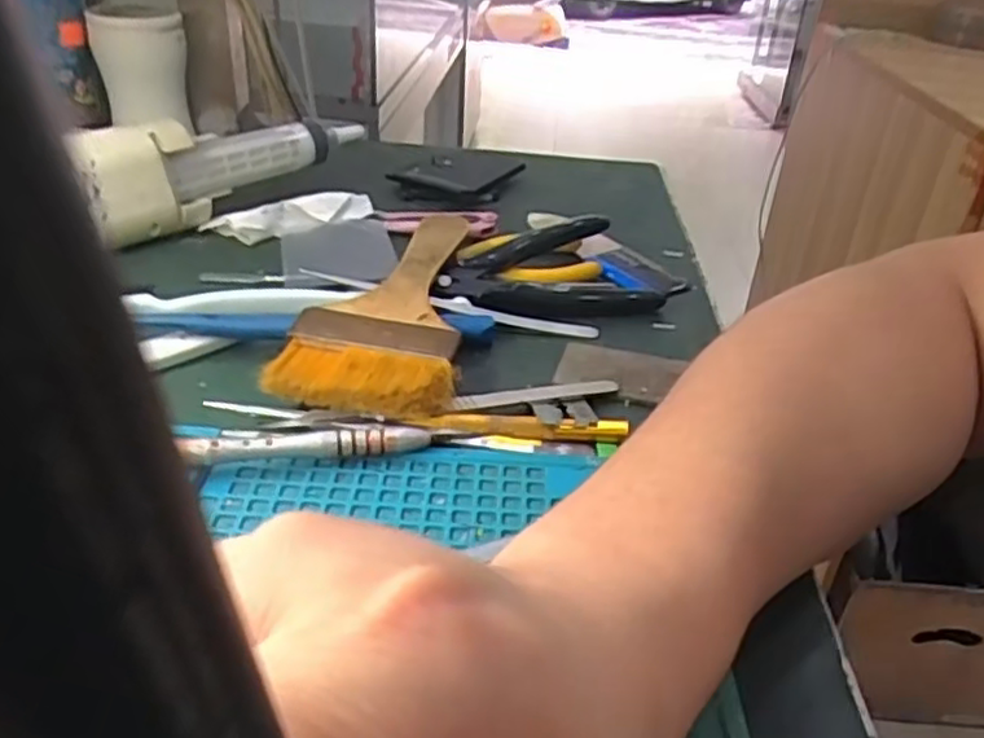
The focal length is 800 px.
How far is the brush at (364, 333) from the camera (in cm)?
34.5
